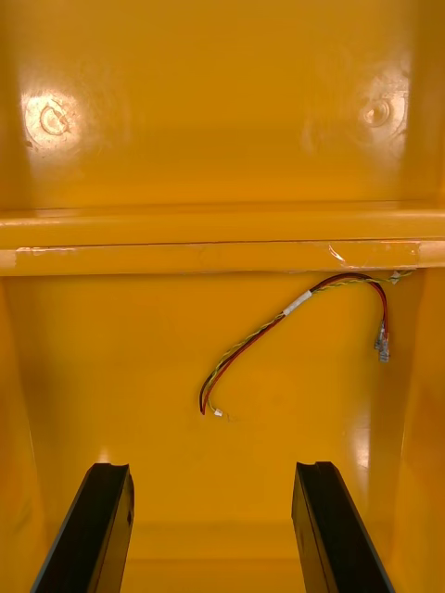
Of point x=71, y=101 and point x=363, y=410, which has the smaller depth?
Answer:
point x=71, y=101
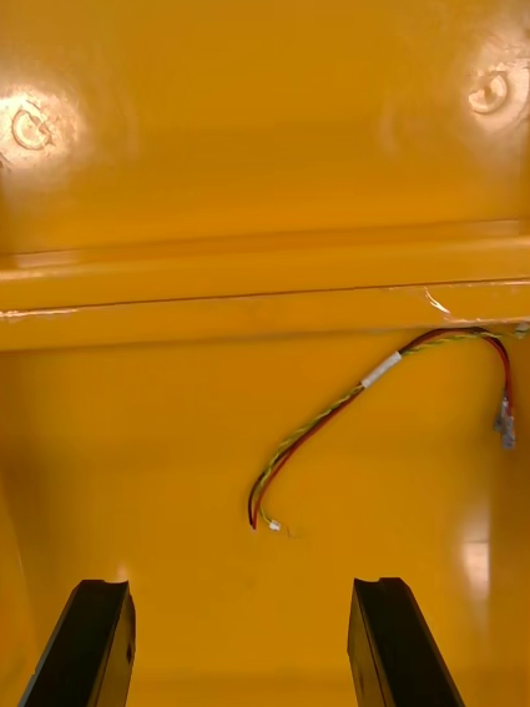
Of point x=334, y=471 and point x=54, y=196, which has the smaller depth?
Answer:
point x=54, y=196
